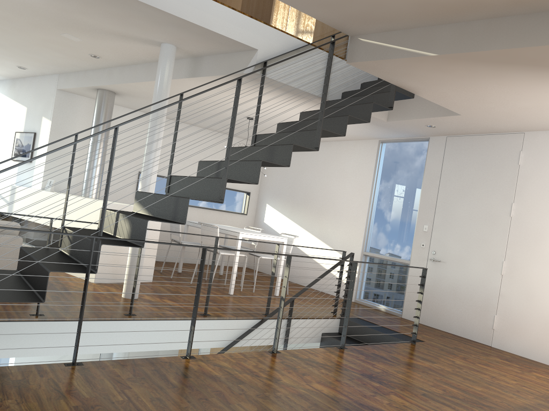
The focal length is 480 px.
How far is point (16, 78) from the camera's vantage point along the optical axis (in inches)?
276

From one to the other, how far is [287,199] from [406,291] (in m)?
2.72

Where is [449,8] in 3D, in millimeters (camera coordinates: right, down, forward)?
(1079, -1298, 2939)

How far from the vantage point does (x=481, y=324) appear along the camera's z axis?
16.1ft

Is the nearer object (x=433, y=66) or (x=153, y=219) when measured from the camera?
(x=153, y=219)

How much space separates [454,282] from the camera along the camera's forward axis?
17.1ft

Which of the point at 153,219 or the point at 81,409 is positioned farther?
the point at 153,219

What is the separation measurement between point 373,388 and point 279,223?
4995 millimetres

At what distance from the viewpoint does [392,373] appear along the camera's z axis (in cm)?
334

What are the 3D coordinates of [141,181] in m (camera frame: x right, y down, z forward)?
(-1.24, -0.34, 4.43)

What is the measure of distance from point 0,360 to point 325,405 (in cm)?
297

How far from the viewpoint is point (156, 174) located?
4.47 meters

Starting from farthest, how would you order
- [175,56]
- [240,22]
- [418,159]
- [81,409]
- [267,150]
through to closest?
[418,159] → [175,56] → [240,22] → [267,150] → [81,409]

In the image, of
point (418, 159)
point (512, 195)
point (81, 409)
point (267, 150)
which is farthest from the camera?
point (418, 159)

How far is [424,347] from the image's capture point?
4.30m

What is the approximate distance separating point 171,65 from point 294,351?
282 centimetres

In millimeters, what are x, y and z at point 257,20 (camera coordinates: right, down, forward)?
(-153, -1733, 4167)

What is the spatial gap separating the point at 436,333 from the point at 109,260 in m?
3.55

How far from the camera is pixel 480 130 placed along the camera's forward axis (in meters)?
5.04

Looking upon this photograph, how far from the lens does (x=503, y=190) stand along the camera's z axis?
4.89 meters

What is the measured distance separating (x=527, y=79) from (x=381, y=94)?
3.72ft

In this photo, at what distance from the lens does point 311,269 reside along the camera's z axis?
7.07 m

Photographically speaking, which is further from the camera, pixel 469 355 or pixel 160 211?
pixel 469 355
